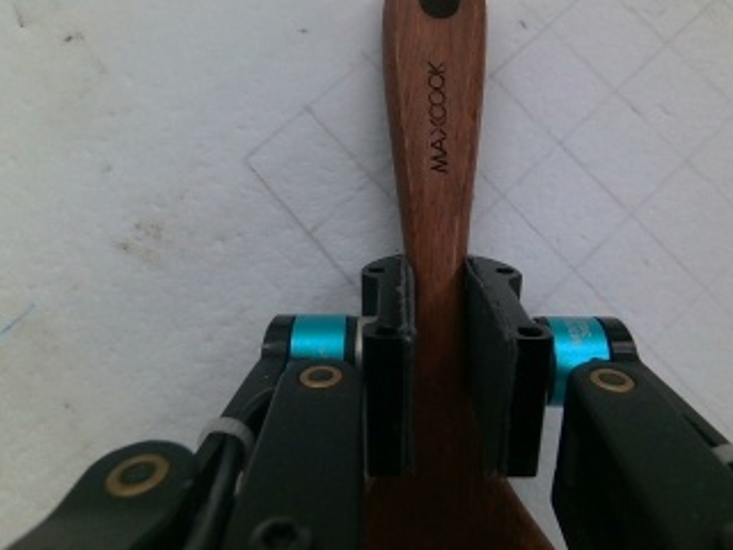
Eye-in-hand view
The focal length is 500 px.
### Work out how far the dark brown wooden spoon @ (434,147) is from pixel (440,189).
0.3 in

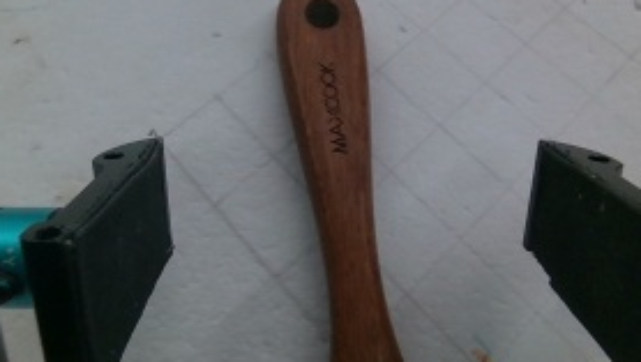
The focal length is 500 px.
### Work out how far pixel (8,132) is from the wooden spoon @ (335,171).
3.5 in

